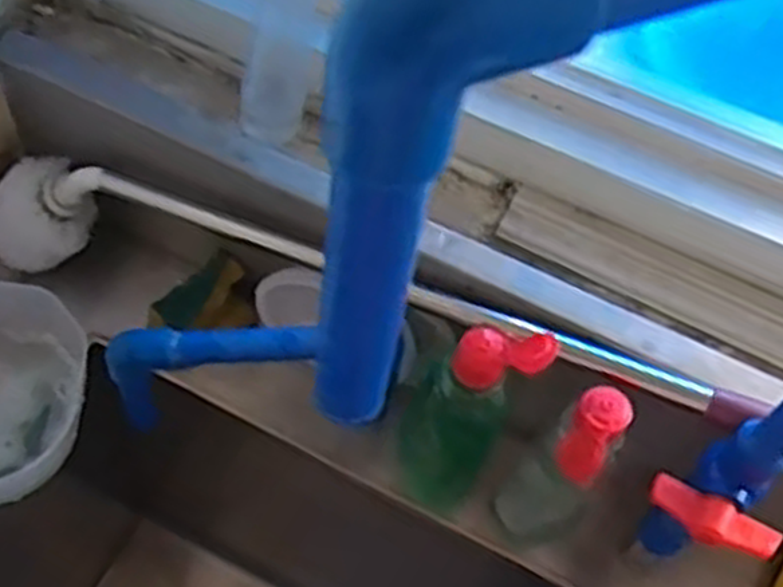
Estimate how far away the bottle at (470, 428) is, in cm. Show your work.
Endpoints: (542, 334), (428, 509)
Actual size ≈ 12.9 cm
Size in pixels = √((542 − 428)² + (509 − 334)²) = 209 px
Focal length ≈ 1000 px
Depth = focal length × actual size ÷ size in pixels = 1000 × 12.9 ÷ 209 = 61.7 cm
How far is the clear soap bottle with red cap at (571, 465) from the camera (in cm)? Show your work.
Endpoints: (622, 392), (510, 540)
Actual size ≈ 11.3 cm
Size in pixels = √((622 − 510)² + (540 − 392)²) = 186 px
Depth = focal length × actual size ÷ size in pixels = 1000 × 11.3 ÷ 186 = 60.8 cm
